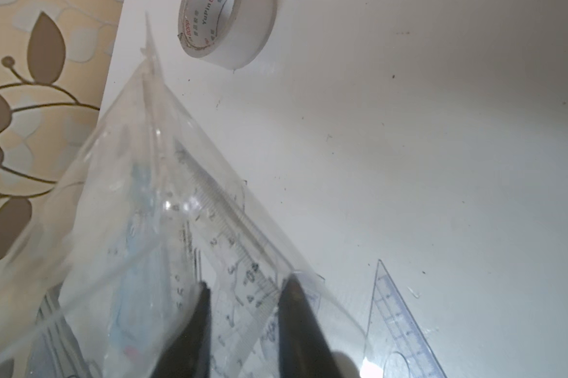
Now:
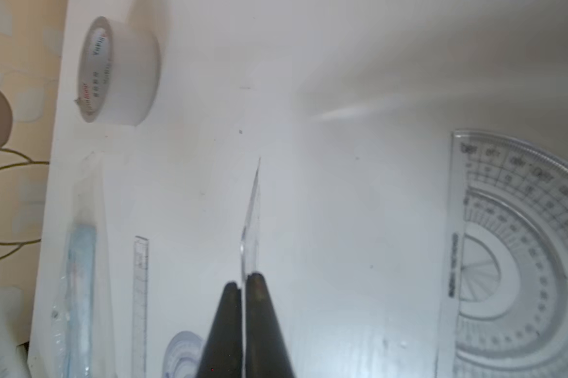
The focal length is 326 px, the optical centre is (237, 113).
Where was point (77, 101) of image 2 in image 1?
[179, 36]
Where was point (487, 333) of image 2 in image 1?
out of view
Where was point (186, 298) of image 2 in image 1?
[299, 237]
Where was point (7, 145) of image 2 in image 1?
[57, 82]
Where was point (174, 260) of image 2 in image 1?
[284, 201]
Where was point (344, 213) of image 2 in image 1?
[542, 156]
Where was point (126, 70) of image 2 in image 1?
[250, 8]
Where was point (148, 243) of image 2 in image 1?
[245, 184]
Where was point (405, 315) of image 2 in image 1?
out of view
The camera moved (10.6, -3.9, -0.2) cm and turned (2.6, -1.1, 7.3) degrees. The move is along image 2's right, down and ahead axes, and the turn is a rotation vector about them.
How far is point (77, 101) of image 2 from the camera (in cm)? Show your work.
Same point in image 1: (179, 36)
Lens distortion: small
Without the rotation = (179, 36) rotated by (-2.6, 1.1, -7.3) degrees = (178, 59)
Parallax in x = 178 - 77 = 101 px
Pixels from centre = 178 - 237 = -59 px
Depth = (focal length · move right - pixels from centre · move ahead) / parallax = (326 · 10.6 - (-59) · (-0.2)) / 101 = (3455.6 - 11.8) / 101 = 3443.8 / 101 = 34.1 cm
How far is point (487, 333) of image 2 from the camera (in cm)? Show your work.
Same point in image 1: out of view, so can't triangulate
Depth by eye ≈ 11.9 cm
